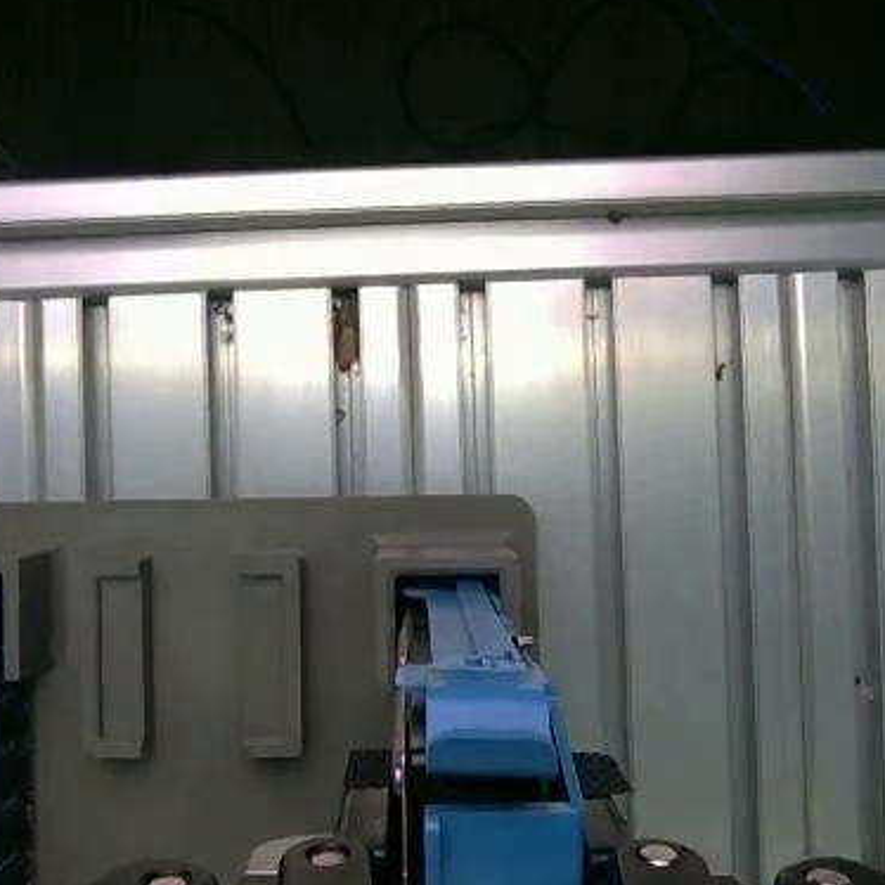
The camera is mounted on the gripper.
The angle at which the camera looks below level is 89 degrees.
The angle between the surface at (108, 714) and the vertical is 83 degrees.
